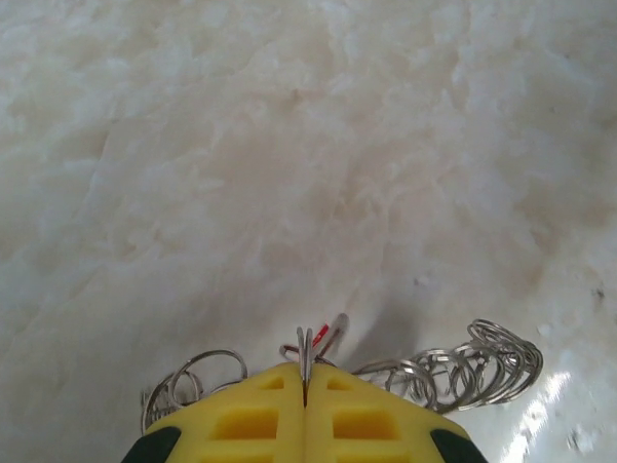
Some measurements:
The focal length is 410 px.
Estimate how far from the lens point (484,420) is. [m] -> ~0.217 m.
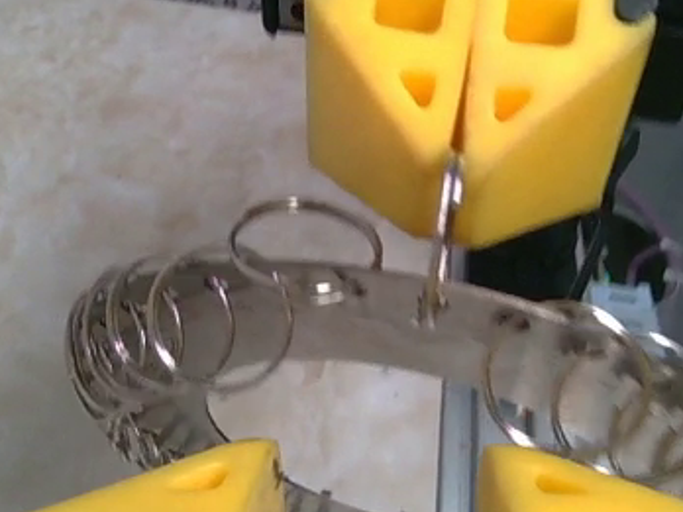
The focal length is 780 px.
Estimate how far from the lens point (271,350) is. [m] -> ~0.115 m.
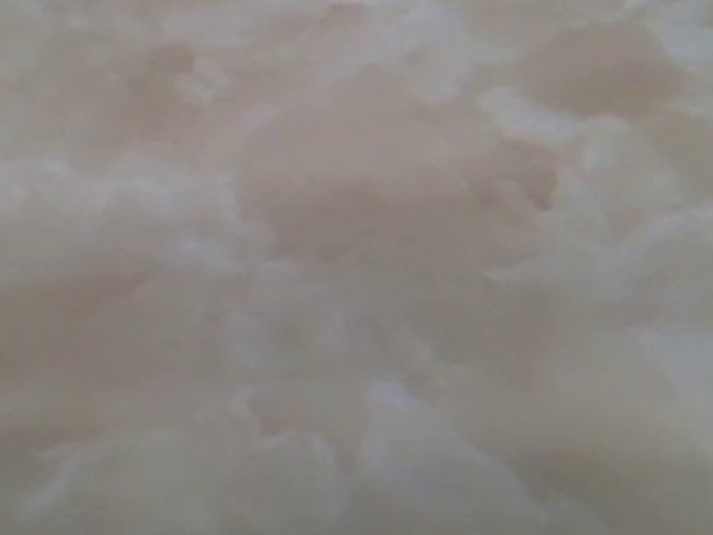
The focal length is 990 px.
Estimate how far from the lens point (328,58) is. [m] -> ~0.256 m.
